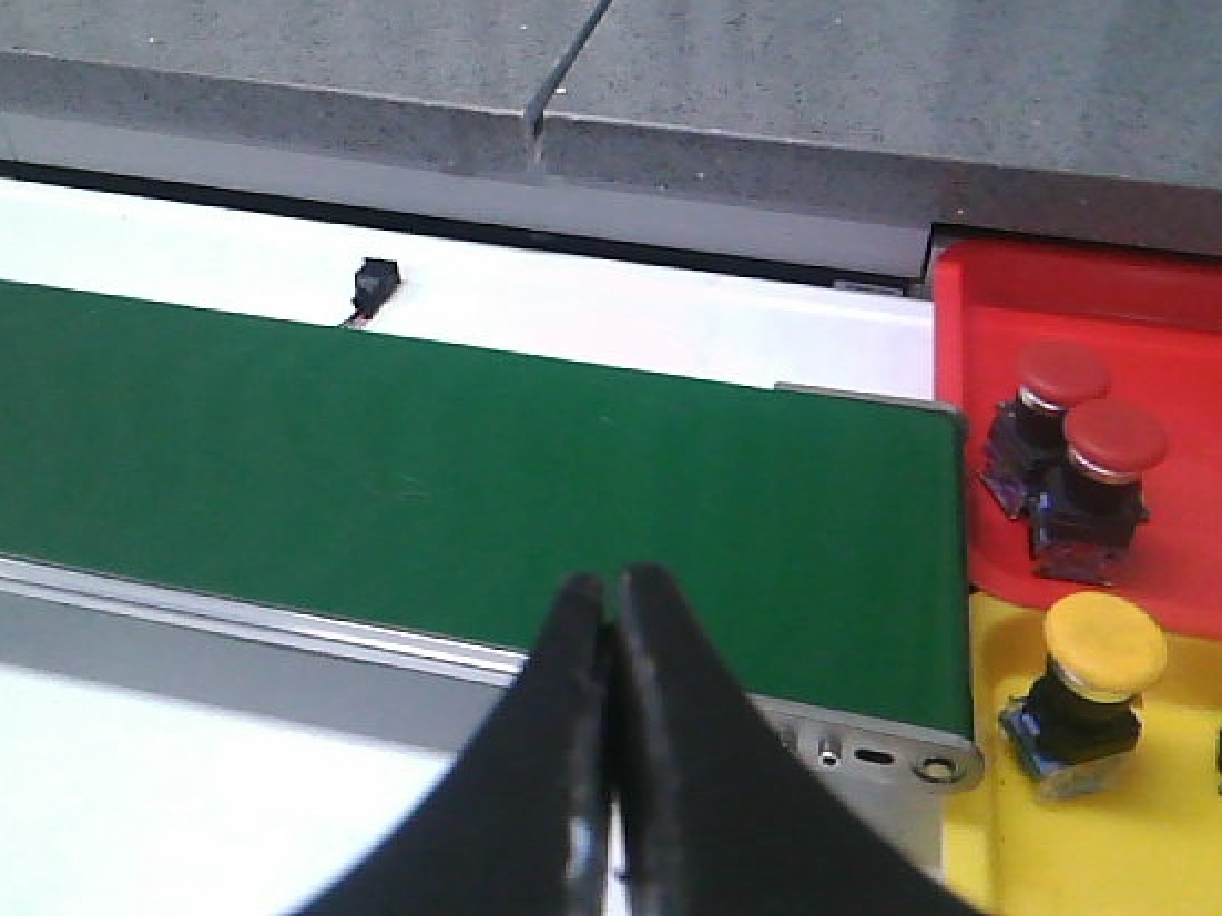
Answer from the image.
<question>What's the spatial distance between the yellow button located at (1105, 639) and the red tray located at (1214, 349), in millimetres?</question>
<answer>293 millimetres</answer>
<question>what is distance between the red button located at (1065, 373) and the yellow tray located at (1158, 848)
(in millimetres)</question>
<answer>179 millimetres</answer>
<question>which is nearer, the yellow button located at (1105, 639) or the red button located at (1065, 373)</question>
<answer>the yellow button</answer>
